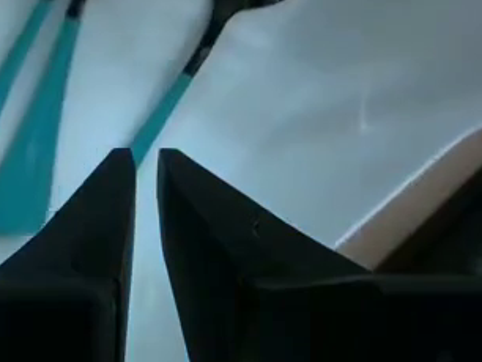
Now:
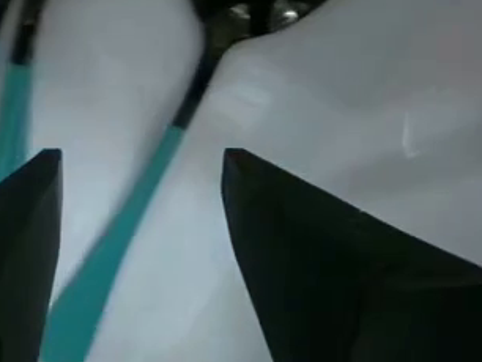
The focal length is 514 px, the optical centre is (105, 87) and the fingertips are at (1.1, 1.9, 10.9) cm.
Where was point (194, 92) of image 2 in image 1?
[203, 47]
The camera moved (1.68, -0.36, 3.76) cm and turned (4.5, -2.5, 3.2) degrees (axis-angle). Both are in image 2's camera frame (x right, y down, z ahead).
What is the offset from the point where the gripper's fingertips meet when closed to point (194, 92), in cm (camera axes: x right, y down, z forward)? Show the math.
Match in image 1: (203, 47)
Lens distortion: small
Without the rotation = (203, 47) rotated by (-4.5, 2.5, -3.2) degrees = (225, 81)
Shift in x = 225 - 194 = 31 px
Pixels from centre = 225 - 105 = 120 px
Depth = (focal length × move right - pixels from centre × move ahead) / shift = (514 × 1.68 - 120 × 3.76) / 31 = (863.52 - 451.2) / 31 = 412.32 / 31 = 13.3 cm
Right of the camera = (x - centre x) × depth / focal length = (194 - 105) × 13.3 / 514 = 2.3 cm
Down from the camera = (y - centre y) × depth / focal length = (92 - 87) × 13.3 / 514 = 0.1 cm
Offset = (right, down, depth) - fingertips = (2.3, 0.1, 13.3) - (1.1, 1.9, 10.9) = (1.2, -1.8, 2.4) cm
If I closed now, would that point be between the fingertips? no
